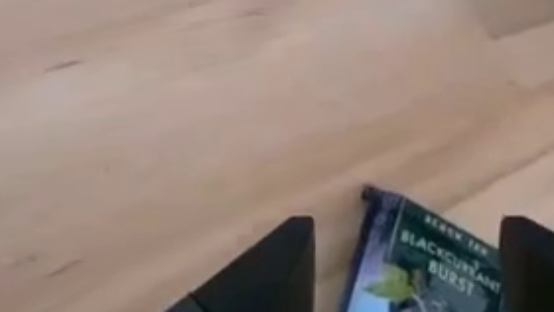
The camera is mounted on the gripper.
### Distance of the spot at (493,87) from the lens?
229 millimetres

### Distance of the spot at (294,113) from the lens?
198 millimetres

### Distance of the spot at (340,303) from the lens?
175 millimetres

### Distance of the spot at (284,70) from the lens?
205 millimetres

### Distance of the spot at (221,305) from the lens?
75 millimetres

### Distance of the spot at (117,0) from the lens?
198 millimetres

